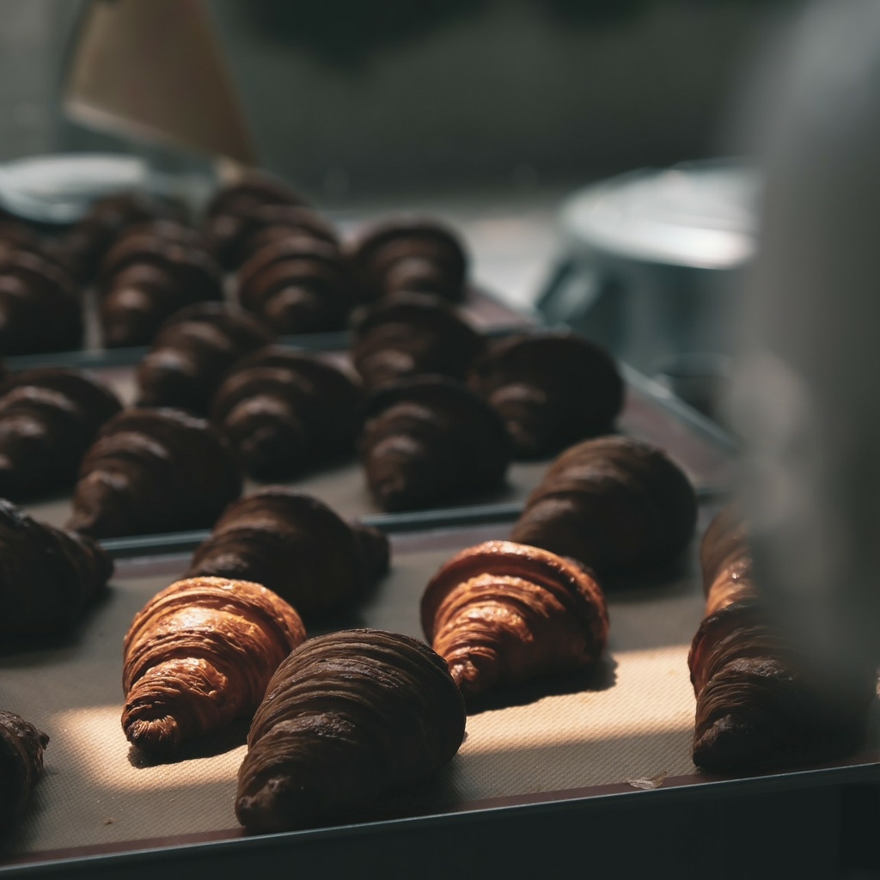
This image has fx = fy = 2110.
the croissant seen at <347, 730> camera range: 33.3 in
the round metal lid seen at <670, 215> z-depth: 76.4 in
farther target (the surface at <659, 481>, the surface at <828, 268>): The surface at <659, 481>
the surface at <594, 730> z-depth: 35.8 in
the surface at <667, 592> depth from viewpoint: 40.4 in
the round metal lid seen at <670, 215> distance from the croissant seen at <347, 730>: 46.0 in
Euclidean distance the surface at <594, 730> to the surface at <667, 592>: 5.3 in
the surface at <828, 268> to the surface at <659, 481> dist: 14.6 in
